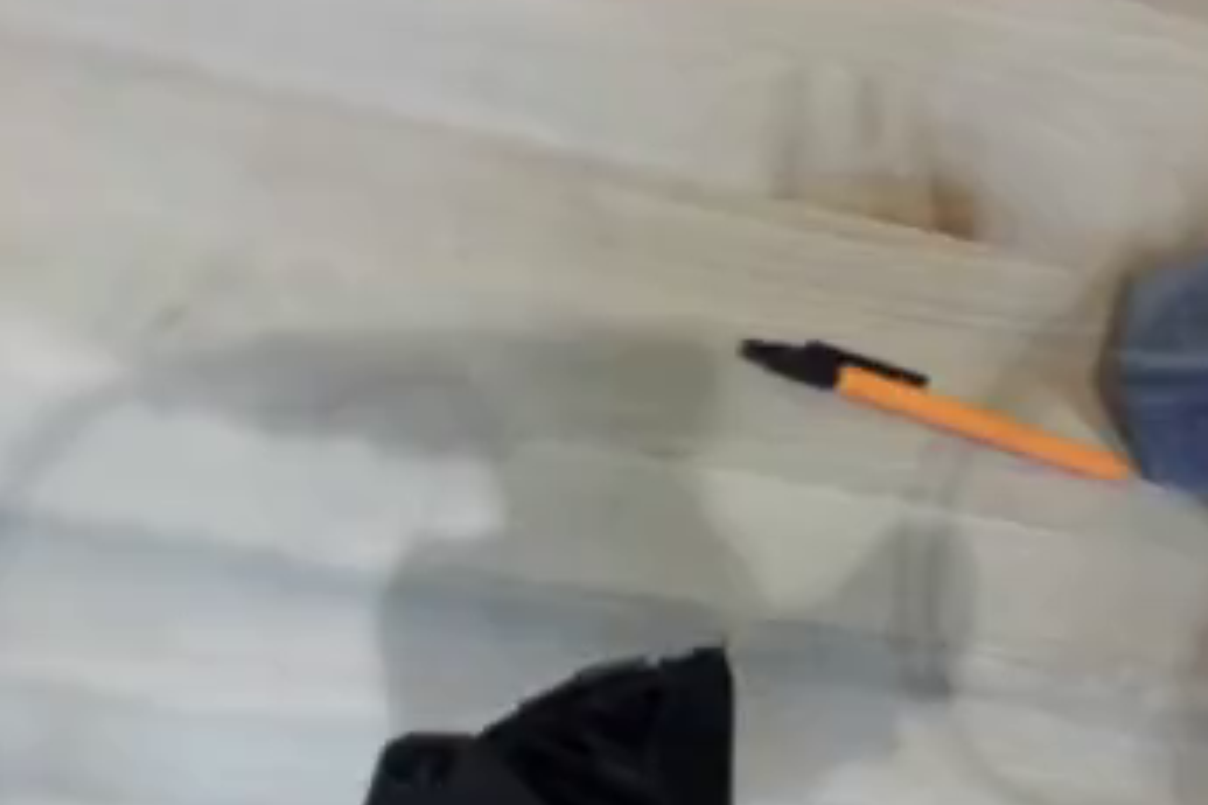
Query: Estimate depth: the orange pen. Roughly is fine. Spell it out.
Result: Four hundred twenty-two millimetres.
